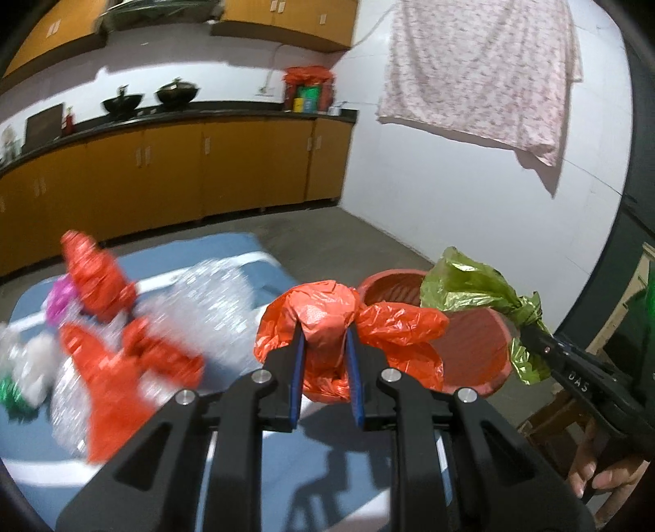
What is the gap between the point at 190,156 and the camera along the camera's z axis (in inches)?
48.69

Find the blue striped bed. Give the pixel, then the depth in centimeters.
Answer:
(254, 262), 40.8 centimeters

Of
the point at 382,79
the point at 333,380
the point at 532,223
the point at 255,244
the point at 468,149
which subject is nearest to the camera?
the point at 333,380

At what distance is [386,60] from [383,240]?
1.375 metres

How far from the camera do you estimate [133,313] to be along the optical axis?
0.852 feet

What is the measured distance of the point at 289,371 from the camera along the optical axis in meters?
0.080

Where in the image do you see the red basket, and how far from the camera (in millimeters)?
(475, 340), 397 millimeters

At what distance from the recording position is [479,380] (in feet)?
1.062

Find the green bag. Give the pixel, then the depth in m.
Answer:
(471, 287), 0.195 m

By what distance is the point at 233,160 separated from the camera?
4.654ft

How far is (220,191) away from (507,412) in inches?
76.02

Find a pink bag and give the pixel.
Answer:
(62, 299)

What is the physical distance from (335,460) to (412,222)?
161.7 centimetres

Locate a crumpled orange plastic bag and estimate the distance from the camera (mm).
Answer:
(328, 315), 117 mm

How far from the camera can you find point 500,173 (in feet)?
3.355

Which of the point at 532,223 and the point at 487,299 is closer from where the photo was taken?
the point at 487,299

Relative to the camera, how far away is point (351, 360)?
89 millimetres

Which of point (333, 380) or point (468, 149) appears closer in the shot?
point (333, 380)

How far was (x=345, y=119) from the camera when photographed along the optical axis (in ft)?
5.582

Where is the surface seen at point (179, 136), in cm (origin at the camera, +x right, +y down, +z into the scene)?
(-85.0, -75.7, 112.9)

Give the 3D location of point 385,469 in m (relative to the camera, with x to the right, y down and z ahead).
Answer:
(0.051, 0.176, 0.163)

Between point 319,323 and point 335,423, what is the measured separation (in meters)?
0.150
